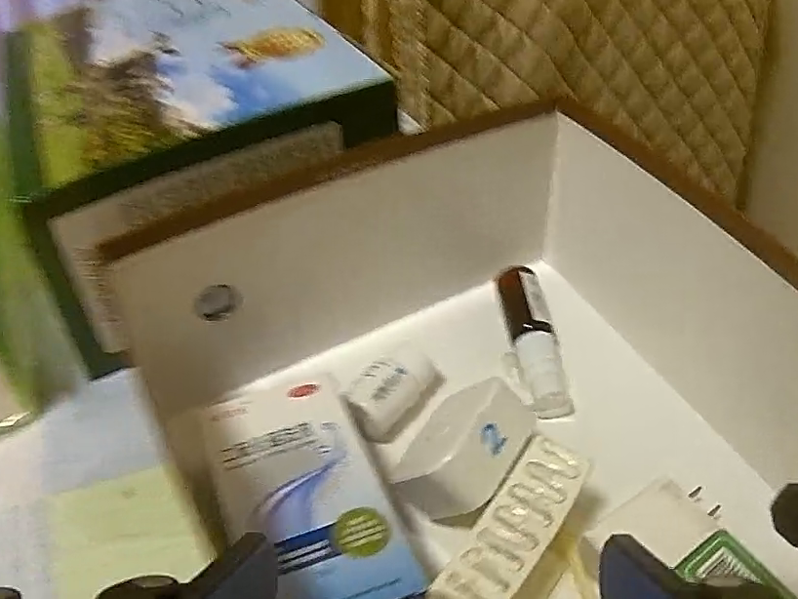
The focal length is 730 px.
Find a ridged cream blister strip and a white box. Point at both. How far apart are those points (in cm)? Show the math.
Ridged cream blister strip: pixel (514, 532), depth ≈ 27.4 cm
White box: pixel (664, 295), depth ≈ 35.3 cm
Difference across the image ≈ 13.1 cm
Depth difference = 35.3 − 27.4 = 7.9 cm
Total distance = √(difference across the image² + depth difference²) = √(13.1² + 7.9²) = 15.3 cm
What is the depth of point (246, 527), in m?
0.273
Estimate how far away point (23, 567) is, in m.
0.299
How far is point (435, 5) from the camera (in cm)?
49.9
